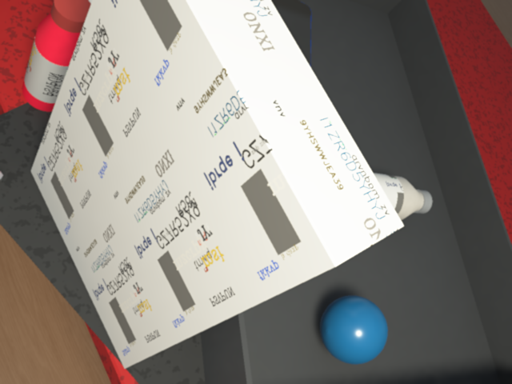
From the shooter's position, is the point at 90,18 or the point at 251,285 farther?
the point at 90,18

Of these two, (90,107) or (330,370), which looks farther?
(330,370)

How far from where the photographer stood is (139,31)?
26.6 centimetres

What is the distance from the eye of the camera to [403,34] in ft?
2.74

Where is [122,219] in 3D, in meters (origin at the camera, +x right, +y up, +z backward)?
(-0.090, -0.018, -0.349)

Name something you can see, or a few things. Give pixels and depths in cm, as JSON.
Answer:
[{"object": "ball", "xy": [354, 330], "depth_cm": 49.1}, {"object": "bottle", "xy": [54, 52], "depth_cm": 42.4}]

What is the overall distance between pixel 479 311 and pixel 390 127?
275 mm

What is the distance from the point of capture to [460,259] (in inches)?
27.69

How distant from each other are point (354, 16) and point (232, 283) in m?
0.66

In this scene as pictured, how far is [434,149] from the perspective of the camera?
2.505 ft

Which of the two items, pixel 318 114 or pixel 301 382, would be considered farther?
pixel 301 382

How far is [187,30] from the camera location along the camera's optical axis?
0.24 m

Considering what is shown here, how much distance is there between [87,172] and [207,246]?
0.14 metres

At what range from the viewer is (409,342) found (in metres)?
0.60

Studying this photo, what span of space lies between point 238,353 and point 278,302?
0.400ft

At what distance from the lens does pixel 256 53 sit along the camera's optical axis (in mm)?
238

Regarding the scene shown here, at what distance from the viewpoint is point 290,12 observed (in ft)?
2.39

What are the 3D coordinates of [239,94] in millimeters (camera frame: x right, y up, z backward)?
(-7, 42, -223)
